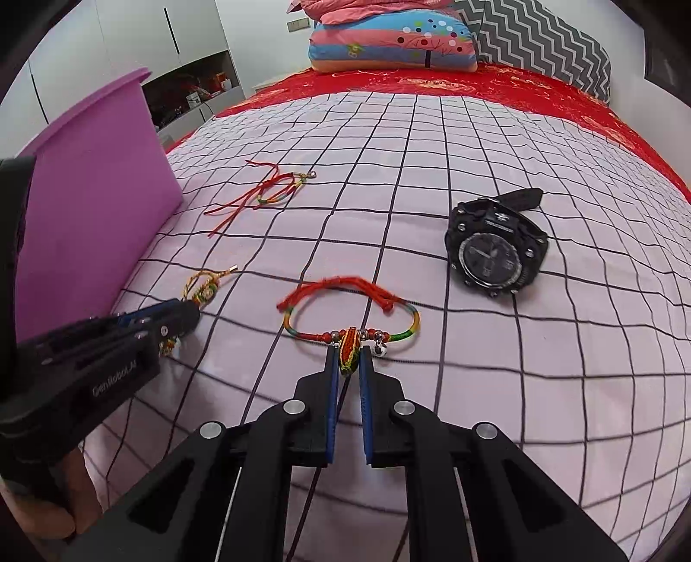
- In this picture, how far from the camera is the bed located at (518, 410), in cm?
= 10.5
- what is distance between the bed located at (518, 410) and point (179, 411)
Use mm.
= 195
